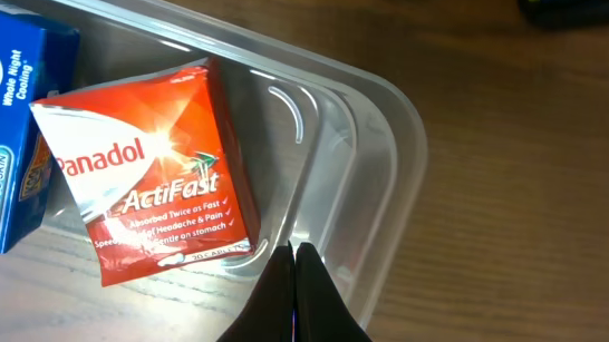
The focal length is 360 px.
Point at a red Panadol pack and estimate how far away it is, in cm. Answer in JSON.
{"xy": [138, 134], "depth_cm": 14.5}
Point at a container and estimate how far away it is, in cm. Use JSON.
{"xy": [330, 125], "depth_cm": 18.1}
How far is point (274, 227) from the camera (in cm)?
19.2
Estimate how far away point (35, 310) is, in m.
0.200
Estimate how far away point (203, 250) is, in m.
0.157
